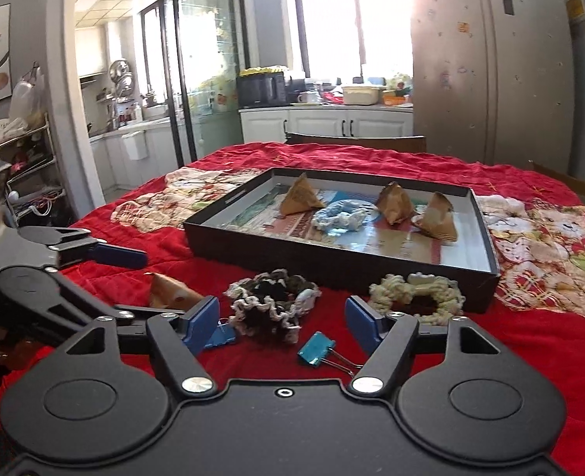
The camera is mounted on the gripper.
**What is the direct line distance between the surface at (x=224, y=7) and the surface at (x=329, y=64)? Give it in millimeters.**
approximately 1060 millimeters

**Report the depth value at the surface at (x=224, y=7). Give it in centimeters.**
approximately 185.5 centimeters

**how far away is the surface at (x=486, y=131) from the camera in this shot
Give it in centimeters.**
approximately 111.4 centimeters

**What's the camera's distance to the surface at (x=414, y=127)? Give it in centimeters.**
approximately 129.7 centimeters

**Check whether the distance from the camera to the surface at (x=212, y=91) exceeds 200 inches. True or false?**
false

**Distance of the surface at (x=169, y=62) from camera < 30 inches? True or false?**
false

